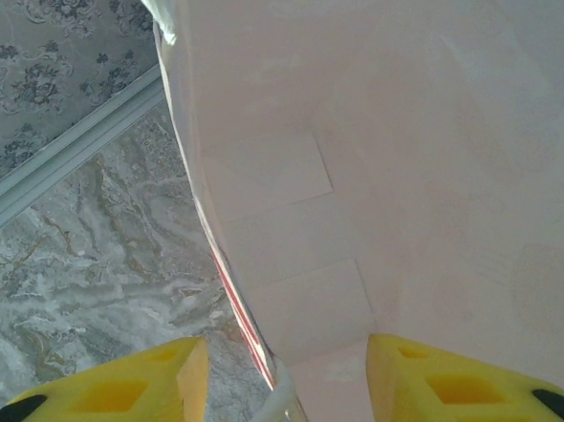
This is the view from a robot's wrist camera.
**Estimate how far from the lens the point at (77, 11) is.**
28.2 cm

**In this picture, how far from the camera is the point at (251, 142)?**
32.6 cm

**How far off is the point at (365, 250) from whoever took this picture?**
33.7 cm

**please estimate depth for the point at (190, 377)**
7.7 cm

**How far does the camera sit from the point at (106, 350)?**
30.3 cm

